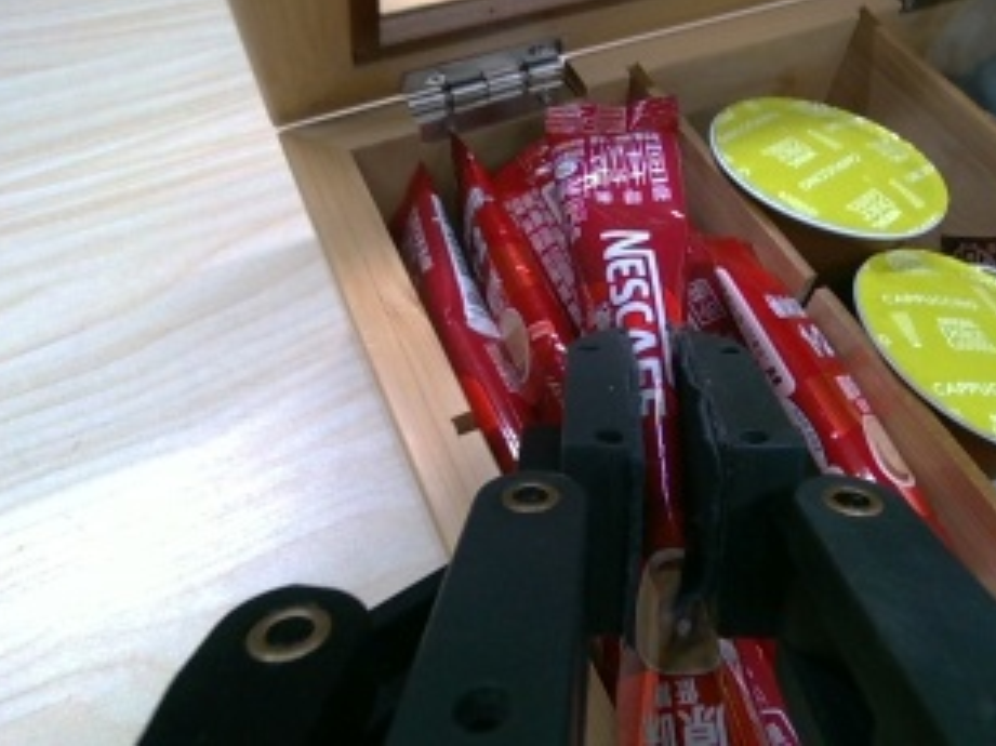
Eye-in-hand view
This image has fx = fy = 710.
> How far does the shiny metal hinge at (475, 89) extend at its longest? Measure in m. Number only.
0.036
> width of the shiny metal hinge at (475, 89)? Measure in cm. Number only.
1.3
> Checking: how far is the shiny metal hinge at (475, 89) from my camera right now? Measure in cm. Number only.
15.3
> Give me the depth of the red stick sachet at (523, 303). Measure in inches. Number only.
5.2
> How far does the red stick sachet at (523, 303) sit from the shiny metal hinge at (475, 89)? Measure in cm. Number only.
5.4
